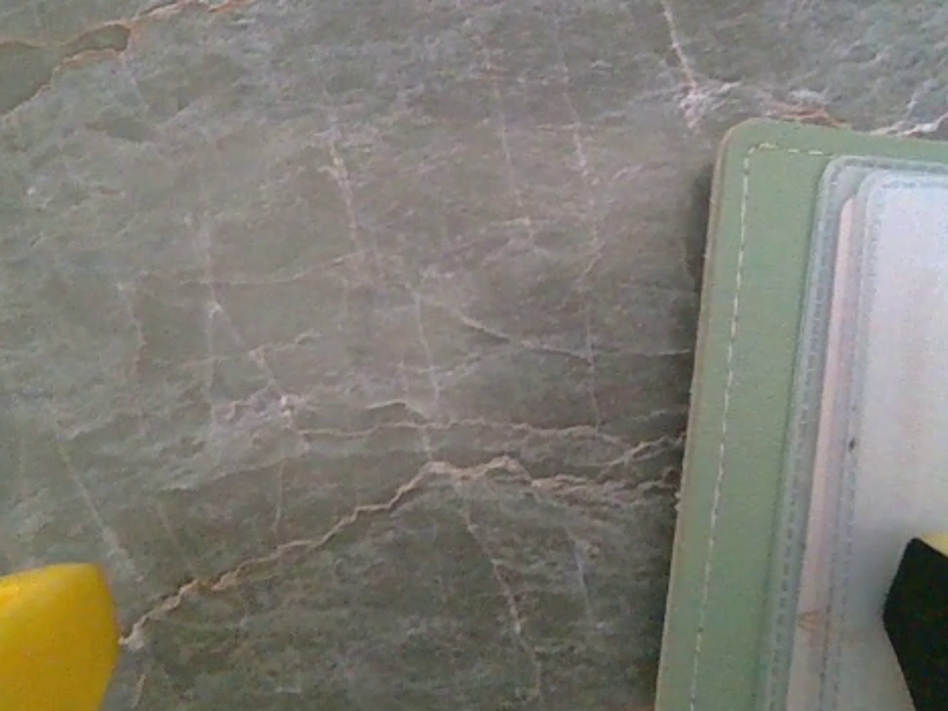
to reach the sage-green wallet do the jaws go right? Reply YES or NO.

YES.

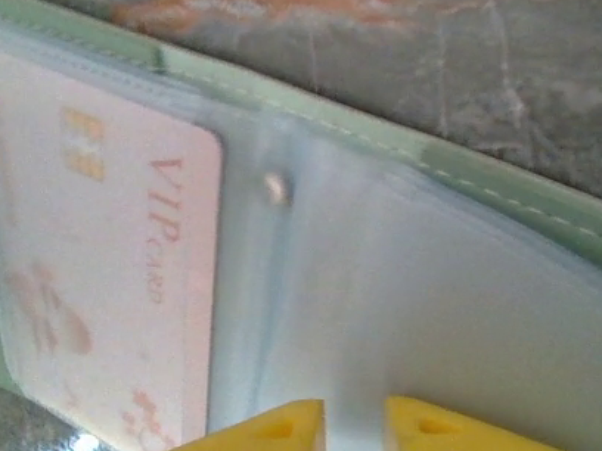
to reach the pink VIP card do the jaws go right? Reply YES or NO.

NO.

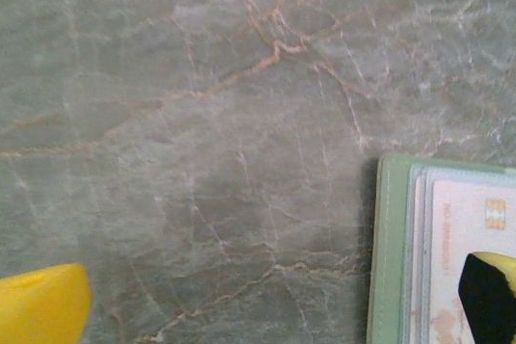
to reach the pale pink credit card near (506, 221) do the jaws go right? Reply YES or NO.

YES.

